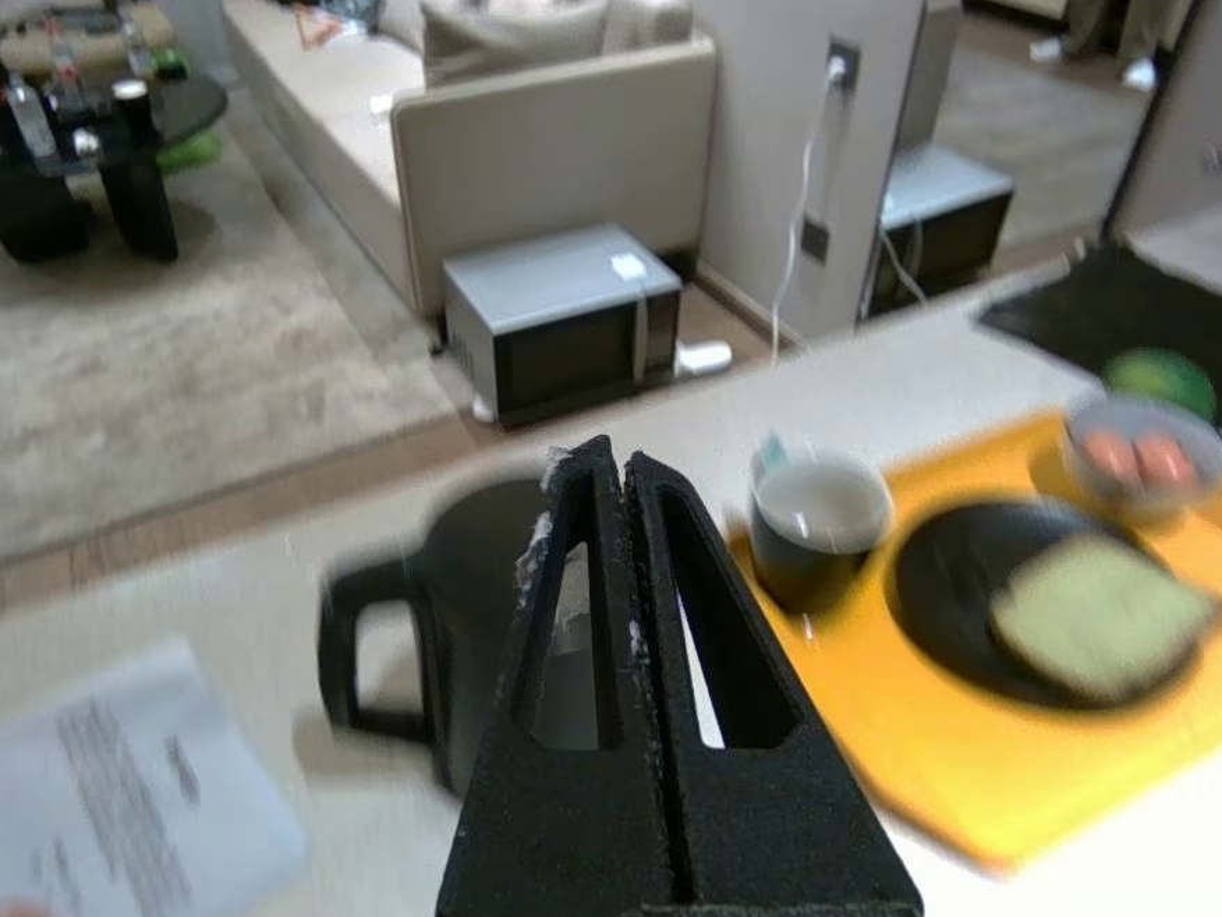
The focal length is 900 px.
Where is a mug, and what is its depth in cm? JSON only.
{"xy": [822, 502], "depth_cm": 64.7}
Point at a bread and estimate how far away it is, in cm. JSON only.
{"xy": [1101, 620], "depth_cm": 60.3}
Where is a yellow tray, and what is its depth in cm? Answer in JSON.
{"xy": [1002, 774], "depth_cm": 56.7}
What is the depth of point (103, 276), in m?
2.707
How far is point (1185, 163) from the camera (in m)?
1.336
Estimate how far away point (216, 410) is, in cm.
222.8
